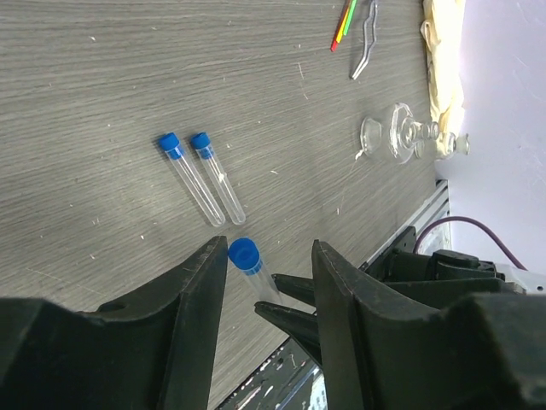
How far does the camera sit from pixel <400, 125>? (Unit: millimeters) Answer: 419
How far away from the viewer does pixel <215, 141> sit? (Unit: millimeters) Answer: 278
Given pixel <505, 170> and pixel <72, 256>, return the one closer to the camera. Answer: pixel <72, 256>
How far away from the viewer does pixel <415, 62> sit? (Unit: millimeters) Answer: 568
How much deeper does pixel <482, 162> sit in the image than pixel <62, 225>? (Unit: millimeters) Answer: 471
